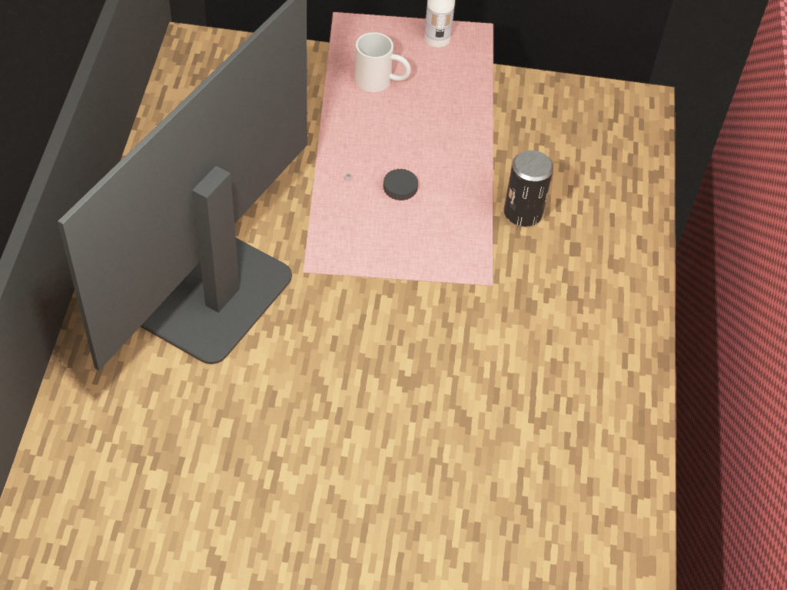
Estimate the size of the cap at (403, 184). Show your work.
True size: about 5.7 cm
Endpoints: (383, 184), (417, 184)
Apparent size = 417 - 383 = 34 px
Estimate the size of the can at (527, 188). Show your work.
True size: about 12.9 cm
Endpoints: (519, 225), (536, 151)
Apparent size = sqrt((536 - 519)^2 + (225 - 151)^2) = 76 px
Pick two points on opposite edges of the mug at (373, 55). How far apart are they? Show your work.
True size: about 10.0 cm
Endpoints: (363, 34), (388, 85)
Apparent size = sqrt((388 - 363)^2 + (85 - 34)^2) = 57 px
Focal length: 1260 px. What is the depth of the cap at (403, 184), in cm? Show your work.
Depth = focal length * true size / apparent size = 1260 * 5.7 / 34 = 211.2 cm
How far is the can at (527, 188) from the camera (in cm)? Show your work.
Depth = focal length * true size / apparent size = 1260 * 12.9 / 76 = 213.9 cm
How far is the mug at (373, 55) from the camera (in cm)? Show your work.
Depth = focal length * true size / apparent size = 1260 * 10.0 / 57 = 221.1 cm
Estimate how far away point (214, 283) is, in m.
1.89
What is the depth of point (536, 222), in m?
2.09
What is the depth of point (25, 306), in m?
1.75
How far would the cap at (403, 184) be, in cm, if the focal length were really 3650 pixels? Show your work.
Depth = focal length * true size / apparent size = 3650 * 5.7 / 34 = 611.9 cm
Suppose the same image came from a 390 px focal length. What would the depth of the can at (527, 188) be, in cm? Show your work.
Depth = focal length * true size / apparent size = 390 * 12.9 / 76 = 66.2 cm
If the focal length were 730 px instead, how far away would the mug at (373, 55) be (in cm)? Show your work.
Depth = focal length * true size / apparent size = 730 * 10.0 / 57 = 128.1 cm
